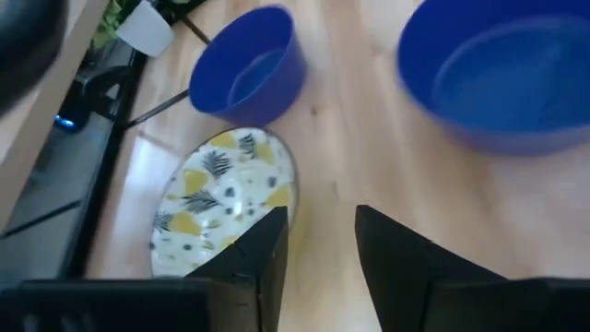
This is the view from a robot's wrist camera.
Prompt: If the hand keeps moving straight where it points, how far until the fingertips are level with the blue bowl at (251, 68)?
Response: ~0.243 meters.

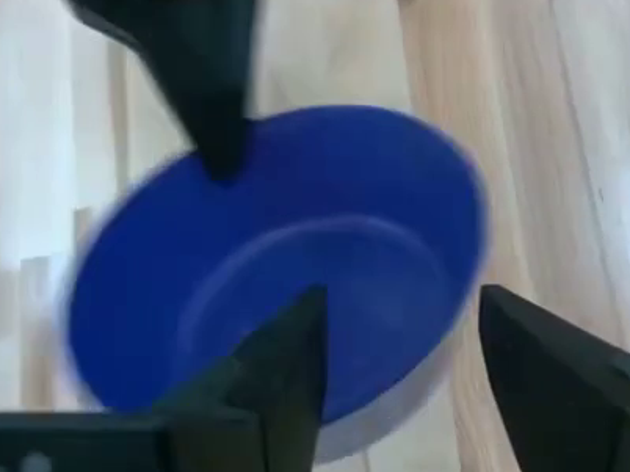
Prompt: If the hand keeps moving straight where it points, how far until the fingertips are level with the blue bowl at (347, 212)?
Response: ~0.064 meters.

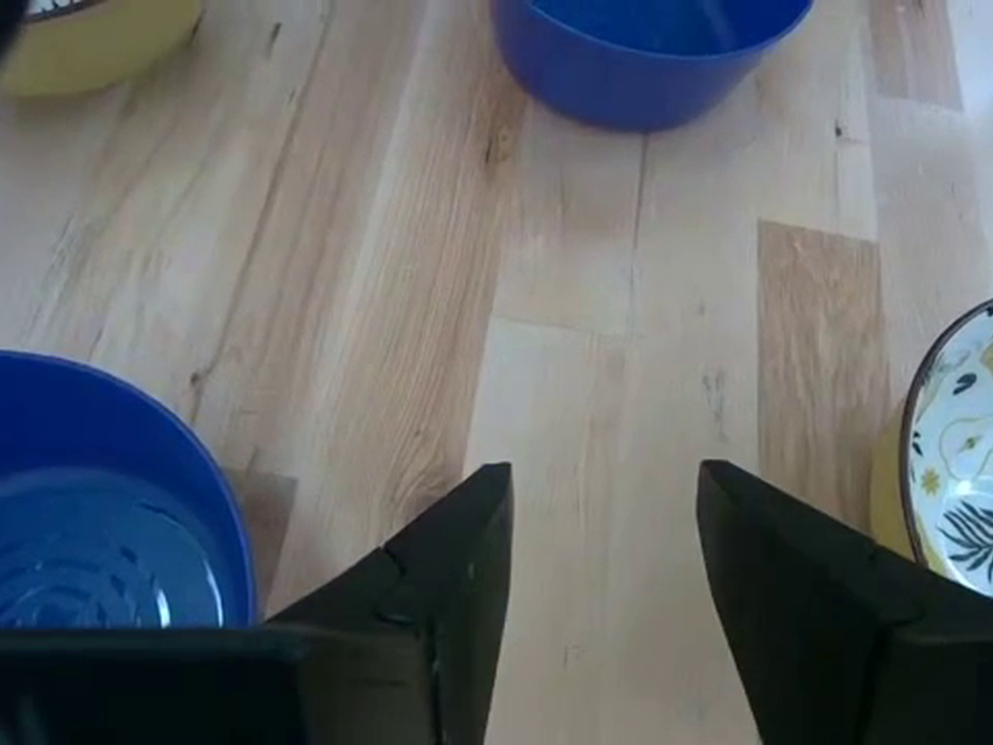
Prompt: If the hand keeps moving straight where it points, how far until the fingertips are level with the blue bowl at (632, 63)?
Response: ~0.131 meters.

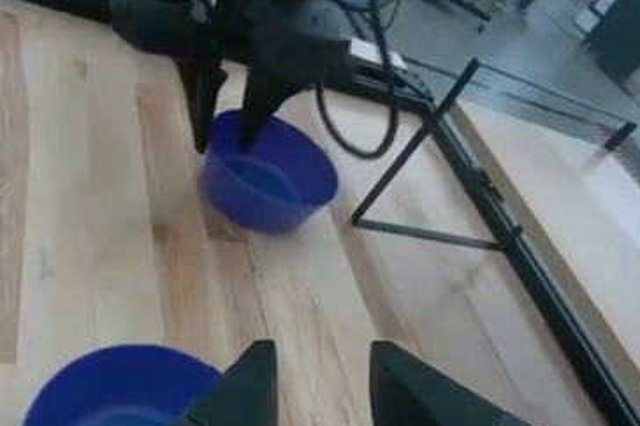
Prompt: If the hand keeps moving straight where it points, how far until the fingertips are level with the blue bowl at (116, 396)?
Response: ~0.162 meters.

